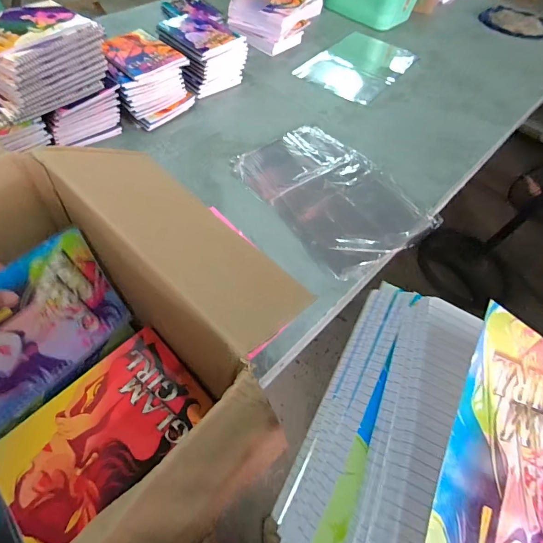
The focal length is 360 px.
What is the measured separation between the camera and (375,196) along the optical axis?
2.626 ft

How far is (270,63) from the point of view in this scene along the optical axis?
105.5 cm

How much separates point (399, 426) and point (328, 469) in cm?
5.2

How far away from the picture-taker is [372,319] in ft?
1.038

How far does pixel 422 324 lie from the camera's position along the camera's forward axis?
26.7 cm

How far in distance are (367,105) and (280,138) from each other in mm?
298

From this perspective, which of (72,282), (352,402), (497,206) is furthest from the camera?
(497,206)

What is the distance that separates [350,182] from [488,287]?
1.068 m

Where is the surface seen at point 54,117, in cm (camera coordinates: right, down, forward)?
(-44.9, -31.8, 67.2)

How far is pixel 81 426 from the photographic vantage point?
397mm

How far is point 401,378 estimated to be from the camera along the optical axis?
0.258m

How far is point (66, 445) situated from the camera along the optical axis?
0.385 m

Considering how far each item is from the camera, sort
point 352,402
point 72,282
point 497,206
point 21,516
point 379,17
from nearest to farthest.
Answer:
point 352,402, point 21,516, point 72,282, point 379,17, point 497,206

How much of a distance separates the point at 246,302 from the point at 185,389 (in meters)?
0.120

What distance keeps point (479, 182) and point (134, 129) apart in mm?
1590

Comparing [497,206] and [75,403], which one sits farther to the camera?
[497,206]

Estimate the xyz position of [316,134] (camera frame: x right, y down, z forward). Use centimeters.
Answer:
(11.0, -34.9, 88.1)

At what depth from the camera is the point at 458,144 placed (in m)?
0.924

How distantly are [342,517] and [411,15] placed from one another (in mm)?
1648

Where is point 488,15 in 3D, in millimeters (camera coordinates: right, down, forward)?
(830, -987, 1349)

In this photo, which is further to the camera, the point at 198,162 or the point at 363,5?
the point at 363,5

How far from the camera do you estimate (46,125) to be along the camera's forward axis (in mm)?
664

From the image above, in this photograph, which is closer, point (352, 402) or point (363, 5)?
point (352, 402)
